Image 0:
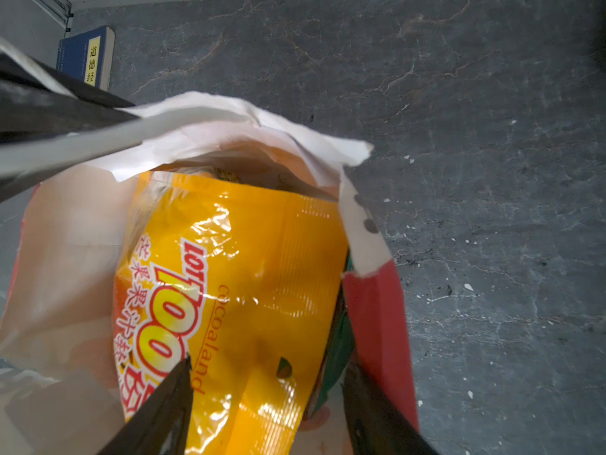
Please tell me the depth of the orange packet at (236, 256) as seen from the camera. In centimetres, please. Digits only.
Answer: 10.6
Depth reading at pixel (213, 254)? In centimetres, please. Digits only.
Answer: 10.7
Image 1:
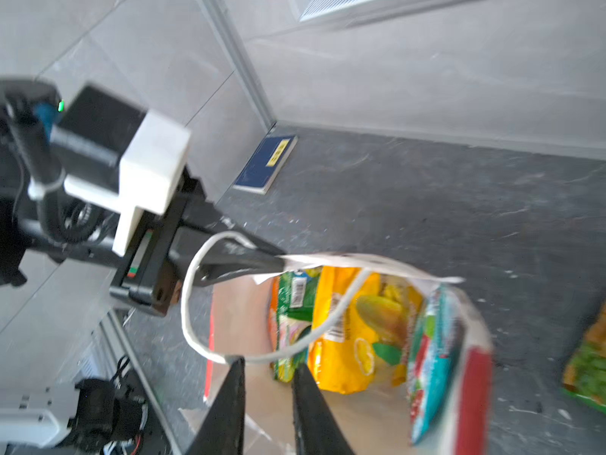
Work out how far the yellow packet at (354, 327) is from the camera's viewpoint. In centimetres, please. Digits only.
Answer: 28.9
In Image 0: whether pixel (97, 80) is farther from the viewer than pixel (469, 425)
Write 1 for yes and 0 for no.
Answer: 1
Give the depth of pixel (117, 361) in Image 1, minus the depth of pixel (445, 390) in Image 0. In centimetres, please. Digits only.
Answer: 23.9
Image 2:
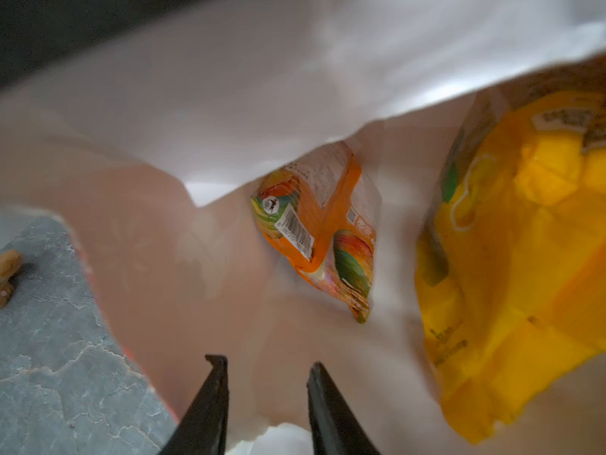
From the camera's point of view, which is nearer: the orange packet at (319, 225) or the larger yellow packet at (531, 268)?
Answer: larger yellow packet
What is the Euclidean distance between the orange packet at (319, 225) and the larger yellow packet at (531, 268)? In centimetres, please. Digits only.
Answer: 11.4
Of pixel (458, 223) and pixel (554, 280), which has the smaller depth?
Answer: pixel (554, 280)
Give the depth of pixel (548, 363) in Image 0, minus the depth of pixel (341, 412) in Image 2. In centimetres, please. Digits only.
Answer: 22.0
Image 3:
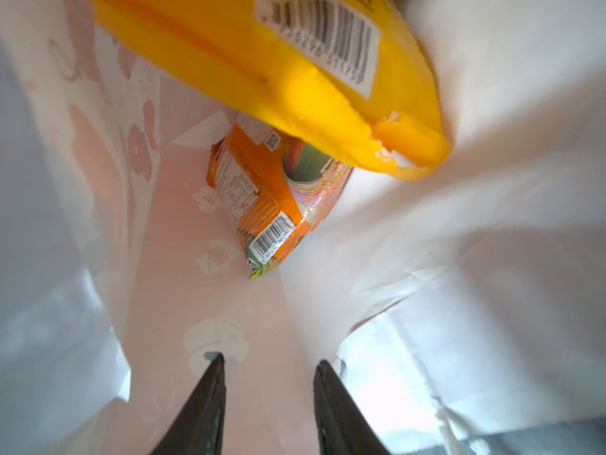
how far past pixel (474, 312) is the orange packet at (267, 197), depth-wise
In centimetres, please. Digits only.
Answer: 8.0
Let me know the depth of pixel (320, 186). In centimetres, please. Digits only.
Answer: 17.8
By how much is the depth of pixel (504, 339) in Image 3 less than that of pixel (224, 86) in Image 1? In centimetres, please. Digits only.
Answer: 60.5
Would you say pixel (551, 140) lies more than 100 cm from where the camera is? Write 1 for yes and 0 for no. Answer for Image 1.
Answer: 0
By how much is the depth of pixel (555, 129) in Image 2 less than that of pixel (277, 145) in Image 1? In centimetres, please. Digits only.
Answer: 63.2
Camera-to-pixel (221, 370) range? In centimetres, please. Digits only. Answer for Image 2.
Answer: 8.2
